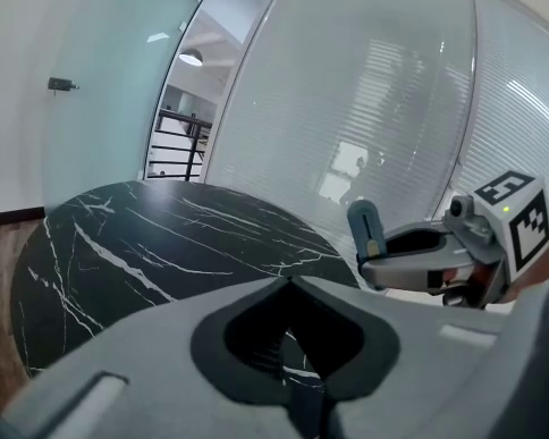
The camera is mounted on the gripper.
From where this photo was taken, how far away is point (330, 150)?
A: 25.1 inches B: 104.3 inches C: 51.2 inches

A

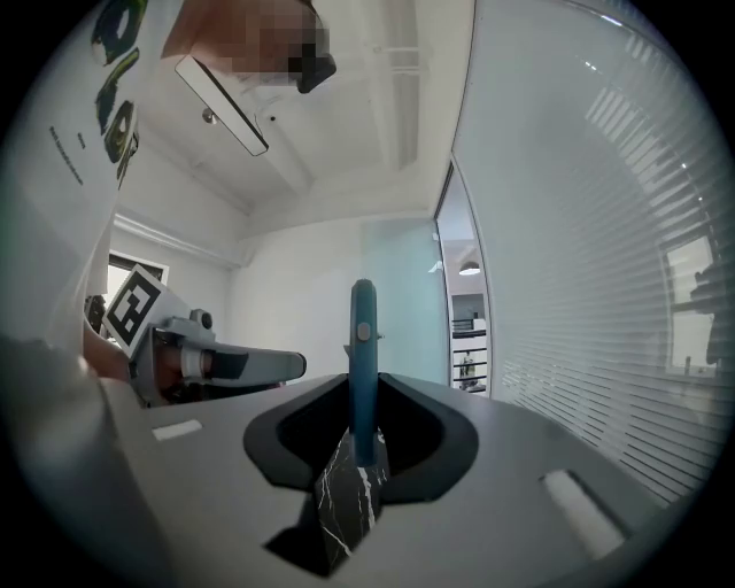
From where this photo was taken, how far away is point (345, 232)?
A: 84.6 inches B: 44.2 inches

A

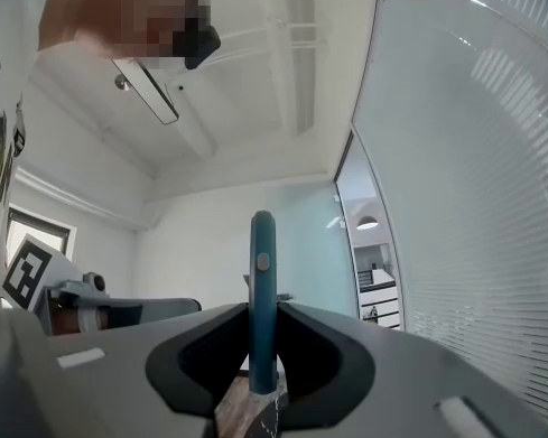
From where this photo was taken, how far away is point (253, 286)?
A: 1.8 inches B: 0.9 inches C: 7.4 inches D: 3.7 inches

D

